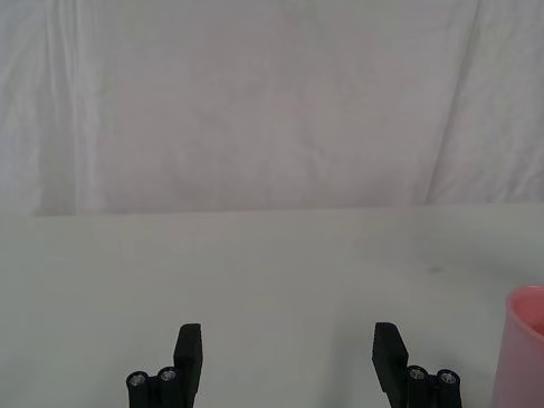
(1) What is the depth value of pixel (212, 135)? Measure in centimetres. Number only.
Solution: 57.9
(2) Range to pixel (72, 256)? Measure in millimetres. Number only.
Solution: 476
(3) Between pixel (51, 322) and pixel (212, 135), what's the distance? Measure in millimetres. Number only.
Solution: 297
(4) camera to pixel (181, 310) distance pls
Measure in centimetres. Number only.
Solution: 40.2
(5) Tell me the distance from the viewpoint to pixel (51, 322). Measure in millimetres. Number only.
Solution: 383
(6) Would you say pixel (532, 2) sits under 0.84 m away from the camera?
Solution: Yep.
